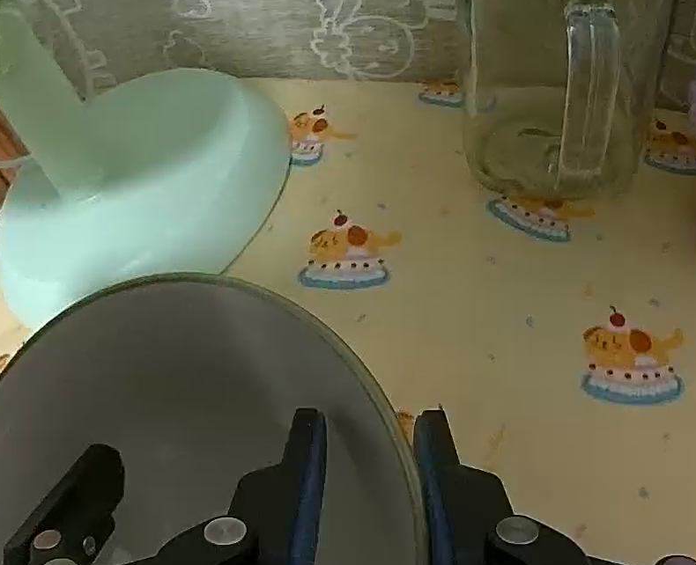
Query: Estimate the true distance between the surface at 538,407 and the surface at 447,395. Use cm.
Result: about 3.1 centimeters
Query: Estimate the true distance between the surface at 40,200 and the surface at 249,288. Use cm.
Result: about 18.9 centimeters
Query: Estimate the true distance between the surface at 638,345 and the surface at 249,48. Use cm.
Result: about 25.4 centimeters
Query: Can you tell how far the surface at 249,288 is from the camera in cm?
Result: about 12.7 centimeters
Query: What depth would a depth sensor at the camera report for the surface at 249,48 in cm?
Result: about 29.1 centimeters
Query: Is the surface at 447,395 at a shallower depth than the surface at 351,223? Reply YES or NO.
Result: YES
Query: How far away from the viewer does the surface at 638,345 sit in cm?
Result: about 17.2 centimeters
